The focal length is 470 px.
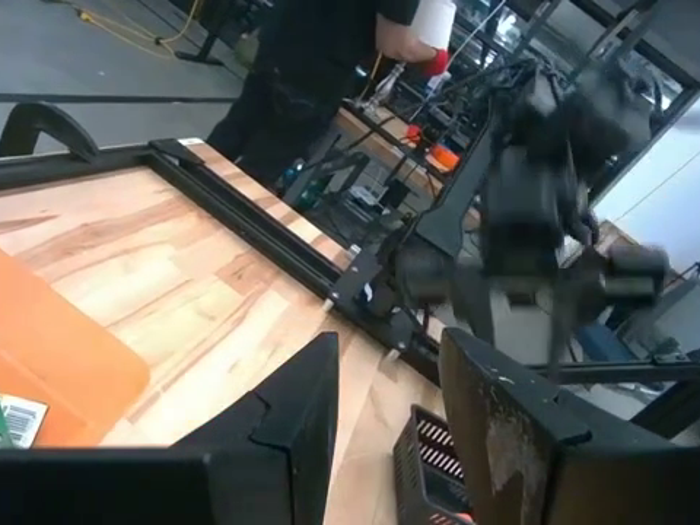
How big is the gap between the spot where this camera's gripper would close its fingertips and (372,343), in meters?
0.528

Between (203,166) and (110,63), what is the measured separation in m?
3.224

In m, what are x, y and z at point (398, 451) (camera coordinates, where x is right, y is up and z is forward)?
(0.049, -0.189, 0.469)

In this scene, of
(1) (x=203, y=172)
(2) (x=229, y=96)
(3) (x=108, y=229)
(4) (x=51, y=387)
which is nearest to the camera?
(4) (x=51, y=387)

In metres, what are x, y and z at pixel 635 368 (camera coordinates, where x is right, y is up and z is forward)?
(0.347, -0.129, 0.568)

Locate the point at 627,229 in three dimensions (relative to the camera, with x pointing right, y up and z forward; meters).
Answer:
(2.310, 0.273, 3.895)

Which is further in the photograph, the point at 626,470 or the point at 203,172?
the point at 203,172

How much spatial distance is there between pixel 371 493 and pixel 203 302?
0.824ft

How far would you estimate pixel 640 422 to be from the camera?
0.594 meters

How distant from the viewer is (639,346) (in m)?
2.946

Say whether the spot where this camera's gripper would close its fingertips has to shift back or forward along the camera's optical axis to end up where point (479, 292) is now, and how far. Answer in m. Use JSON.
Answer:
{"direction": "forward", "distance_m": 0.246}

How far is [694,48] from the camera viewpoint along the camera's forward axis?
353.5 centimetres

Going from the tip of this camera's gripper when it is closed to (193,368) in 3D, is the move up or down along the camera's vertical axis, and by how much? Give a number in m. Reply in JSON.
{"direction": "down", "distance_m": 0.074}

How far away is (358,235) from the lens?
112.41 inches

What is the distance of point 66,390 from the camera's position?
32.0 centimetres

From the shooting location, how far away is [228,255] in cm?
59.7

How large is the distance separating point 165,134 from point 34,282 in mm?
2901

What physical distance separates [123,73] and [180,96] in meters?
0.419

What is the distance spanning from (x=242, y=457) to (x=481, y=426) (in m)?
0.053

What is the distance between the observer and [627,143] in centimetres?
33.7

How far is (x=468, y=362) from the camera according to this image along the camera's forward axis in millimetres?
86

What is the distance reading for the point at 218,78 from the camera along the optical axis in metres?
4.523

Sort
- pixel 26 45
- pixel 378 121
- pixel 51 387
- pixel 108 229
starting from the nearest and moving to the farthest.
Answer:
pixel 51 387 → pixel 108 229 → pixel 378 121 → pixel 26 45

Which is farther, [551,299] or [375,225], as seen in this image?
[375,225]

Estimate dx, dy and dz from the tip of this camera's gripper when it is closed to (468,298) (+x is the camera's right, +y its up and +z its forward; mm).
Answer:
(78, -7, 243)

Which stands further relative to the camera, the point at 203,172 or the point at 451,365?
the point at 203,172

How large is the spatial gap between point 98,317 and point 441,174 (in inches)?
62.52
